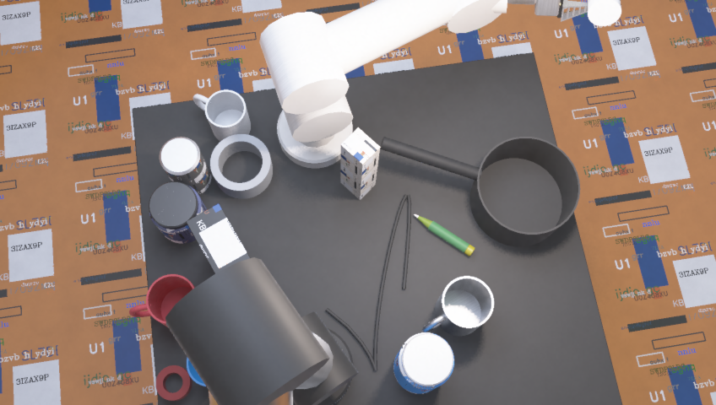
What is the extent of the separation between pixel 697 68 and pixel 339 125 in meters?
1.497

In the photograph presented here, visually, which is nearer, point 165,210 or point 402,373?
point 402,373

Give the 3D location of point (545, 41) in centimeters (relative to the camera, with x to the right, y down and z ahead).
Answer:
(55.7, -47.7, 232.6)

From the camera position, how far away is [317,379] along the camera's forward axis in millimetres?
1028

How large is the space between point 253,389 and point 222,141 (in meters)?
0.763

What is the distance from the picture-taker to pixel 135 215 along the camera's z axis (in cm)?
214.7

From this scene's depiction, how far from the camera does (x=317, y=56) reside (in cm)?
109.4

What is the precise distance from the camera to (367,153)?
1201 millimetres

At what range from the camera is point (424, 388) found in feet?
3.797

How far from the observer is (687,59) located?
231.8cm

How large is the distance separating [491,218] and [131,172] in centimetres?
124.5

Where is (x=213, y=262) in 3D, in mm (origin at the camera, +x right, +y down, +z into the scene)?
(-209, 87, 1134)

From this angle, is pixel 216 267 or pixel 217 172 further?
pixel 217 172

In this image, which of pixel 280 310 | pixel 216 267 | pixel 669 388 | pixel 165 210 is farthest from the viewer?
pixel 669 388

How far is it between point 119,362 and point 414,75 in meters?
1.132

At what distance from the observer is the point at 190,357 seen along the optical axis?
68.8 centimetres

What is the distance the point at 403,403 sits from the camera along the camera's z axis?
1.278 metres
